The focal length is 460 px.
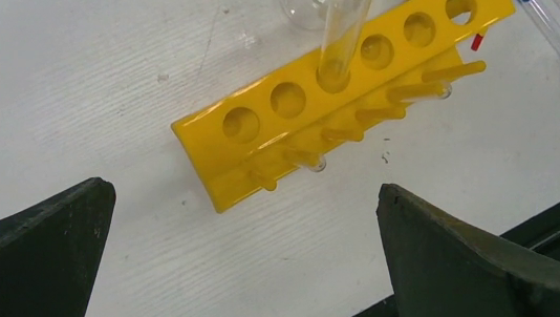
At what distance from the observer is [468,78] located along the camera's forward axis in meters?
0.393

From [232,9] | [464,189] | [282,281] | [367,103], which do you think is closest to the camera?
[367,103]

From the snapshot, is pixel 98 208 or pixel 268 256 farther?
pixel 268 256

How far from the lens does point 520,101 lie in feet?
1.329

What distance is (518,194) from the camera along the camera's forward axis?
411 mm

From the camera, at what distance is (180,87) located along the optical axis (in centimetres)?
34.6

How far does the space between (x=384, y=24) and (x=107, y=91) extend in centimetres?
20.5

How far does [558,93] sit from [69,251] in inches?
16.98

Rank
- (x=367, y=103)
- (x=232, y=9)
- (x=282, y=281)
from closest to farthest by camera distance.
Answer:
(x=367, y=103)
(x=232, y=9)
(x=282, y=281)

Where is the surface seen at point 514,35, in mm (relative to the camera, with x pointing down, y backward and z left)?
(-108, -399, -204)

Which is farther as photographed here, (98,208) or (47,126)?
(47,126)

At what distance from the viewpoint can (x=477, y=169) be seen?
0.401m

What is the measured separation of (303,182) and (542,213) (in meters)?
0.225

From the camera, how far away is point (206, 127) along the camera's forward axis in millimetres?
262

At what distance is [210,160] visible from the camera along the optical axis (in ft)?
0.871

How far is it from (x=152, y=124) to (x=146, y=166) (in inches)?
1.28

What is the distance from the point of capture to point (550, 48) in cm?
40.7

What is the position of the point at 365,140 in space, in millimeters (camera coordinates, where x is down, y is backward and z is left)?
(-15, -379, -70)

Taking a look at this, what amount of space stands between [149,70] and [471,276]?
301mm

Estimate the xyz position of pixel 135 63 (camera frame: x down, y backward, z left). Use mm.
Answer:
(-72, -337, 110)

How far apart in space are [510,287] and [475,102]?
35.5cm

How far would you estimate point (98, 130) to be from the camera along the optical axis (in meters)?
0.335

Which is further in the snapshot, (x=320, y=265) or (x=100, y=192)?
(x=320, y=265)
